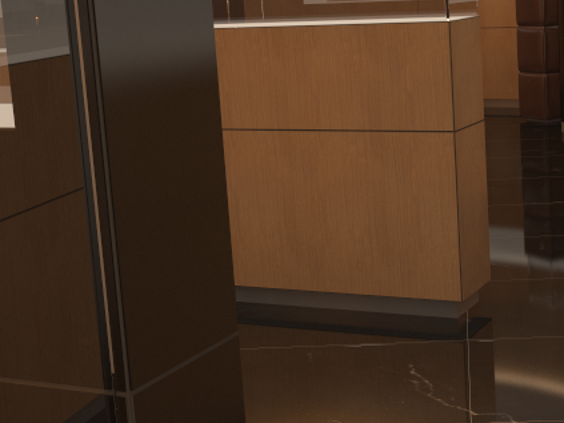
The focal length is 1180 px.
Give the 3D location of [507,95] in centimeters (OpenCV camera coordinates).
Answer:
(261, -134, 1350)

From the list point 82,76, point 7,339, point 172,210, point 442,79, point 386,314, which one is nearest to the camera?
point 7,339

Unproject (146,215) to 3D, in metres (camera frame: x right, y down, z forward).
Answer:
(-0.26, 0.01, 2.37)

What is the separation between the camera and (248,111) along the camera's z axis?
6.04 m

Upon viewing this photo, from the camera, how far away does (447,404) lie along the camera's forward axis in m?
4.66

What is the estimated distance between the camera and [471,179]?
18.7 feet

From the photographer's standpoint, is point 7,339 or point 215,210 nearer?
point 7,339

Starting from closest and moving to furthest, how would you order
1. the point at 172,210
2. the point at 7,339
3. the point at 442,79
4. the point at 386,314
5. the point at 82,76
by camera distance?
1. the point at 7,339
2. the point at 82,76
3. the point at 172,210
4. the point at 442,79
5. the point at 386,314

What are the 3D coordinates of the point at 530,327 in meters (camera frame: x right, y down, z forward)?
(1.17, 0.55, 5.52)

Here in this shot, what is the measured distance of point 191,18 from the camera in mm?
2475

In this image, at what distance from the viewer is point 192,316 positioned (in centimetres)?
252

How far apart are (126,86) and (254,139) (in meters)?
3.76

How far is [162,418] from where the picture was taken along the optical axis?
2.45m

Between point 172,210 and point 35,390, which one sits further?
point 172,210

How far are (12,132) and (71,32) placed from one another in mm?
270

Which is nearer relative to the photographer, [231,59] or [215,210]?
[215,210]

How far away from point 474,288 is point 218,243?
11.1 feet

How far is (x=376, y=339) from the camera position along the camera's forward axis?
554 centimetres

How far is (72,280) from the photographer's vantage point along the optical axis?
220 centimetres

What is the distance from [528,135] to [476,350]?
645cm

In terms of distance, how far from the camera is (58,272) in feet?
7.05

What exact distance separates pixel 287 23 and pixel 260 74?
301 mm

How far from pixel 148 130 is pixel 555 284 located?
423cm
